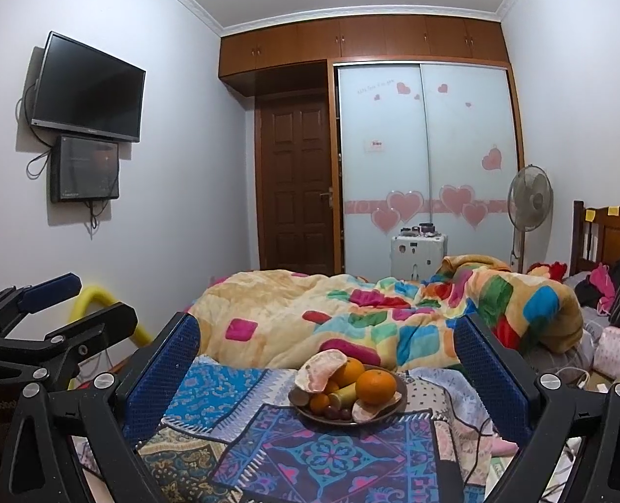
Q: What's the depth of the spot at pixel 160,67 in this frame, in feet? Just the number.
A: 5.2
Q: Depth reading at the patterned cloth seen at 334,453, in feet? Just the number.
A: 1.1
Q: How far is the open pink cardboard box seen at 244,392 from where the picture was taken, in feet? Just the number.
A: not in the image
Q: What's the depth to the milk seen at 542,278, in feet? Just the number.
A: not visible
